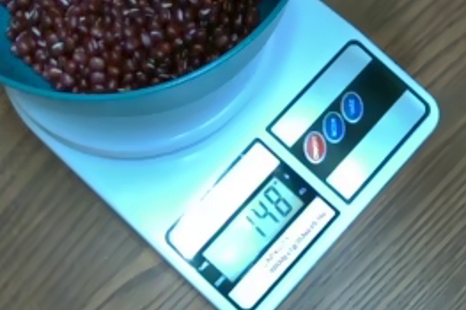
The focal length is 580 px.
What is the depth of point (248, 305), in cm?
27.1
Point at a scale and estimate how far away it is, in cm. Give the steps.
Position in the image: (241, 174)
Endpoints: (124, 217), (325, 8)
Size in pixels = √((325 − 124)² + (217 − 8)²) = 290 px
True size ≈ 14.9 cm
Distance = focal length × true size ÷ size in pixels = 580 × 14.9 ÷ 290 = 29.8 cm
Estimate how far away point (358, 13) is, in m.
0.325
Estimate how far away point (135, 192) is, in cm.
28.0
